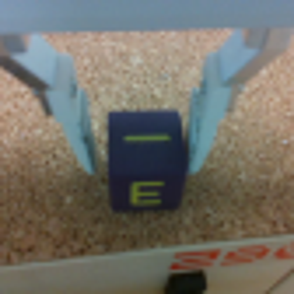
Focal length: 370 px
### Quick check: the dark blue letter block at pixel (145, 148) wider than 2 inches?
nope

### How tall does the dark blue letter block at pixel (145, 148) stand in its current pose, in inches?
1.5 inches

